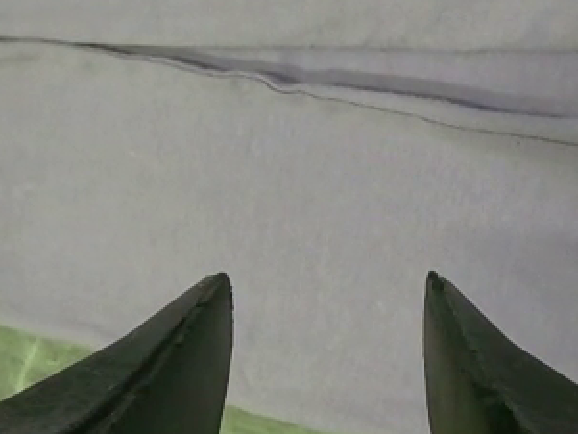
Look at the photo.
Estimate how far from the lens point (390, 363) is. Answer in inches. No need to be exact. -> 9 in.
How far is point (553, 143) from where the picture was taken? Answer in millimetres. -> 191 mm.
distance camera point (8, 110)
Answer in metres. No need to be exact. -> 0.29 m.
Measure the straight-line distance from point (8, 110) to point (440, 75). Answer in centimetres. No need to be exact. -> 17 cm.
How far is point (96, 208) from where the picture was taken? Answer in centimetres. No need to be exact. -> 28 cm.
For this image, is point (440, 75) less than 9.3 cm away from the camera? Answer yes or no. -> No.
